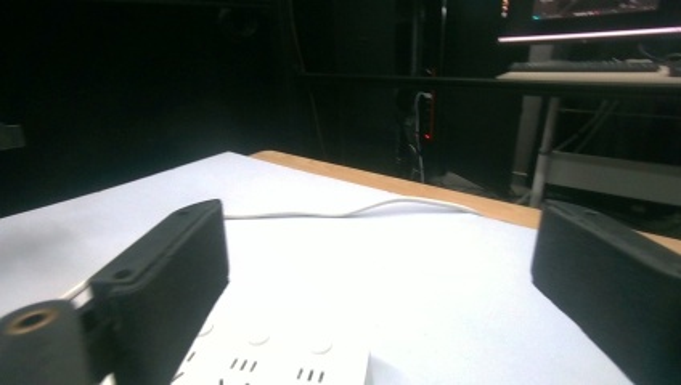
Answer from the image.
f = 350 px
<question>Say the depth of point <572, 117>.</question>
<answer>From the lens, point <572, 117> is about 65.8 inches away.</answer>
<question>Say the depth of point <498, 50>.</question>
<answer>From the lens, point <498, 50> is about 60.2 inches away.</answer>
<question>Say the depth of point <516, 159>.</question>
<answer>From the lens, point <516, 159> is about 71.4 inches away.</answer>
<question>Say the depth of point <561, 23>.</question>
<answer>From the lens, point <561, 23> is about 53.3 inches away.</answer>
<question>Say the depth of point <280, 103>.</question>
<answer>From the lens, point <280, 103> is about 51.4 inches away.</answer>
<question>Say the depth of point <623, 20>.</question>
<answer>From the lens, point <623, 20> is about 49.2 inches away.</answer>
